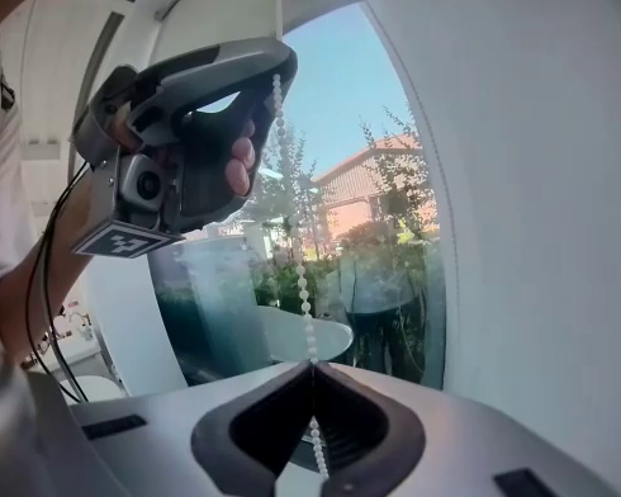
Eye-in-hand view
the point at column 240, row 166 range from camera (centimetres) ... 11.6
the point at column 371, row 402 to the point at column 217, row 206 straight line (centimetres) ... 14.4
camera range to the point at column 228, row 184 (centimetres) ... 12.2
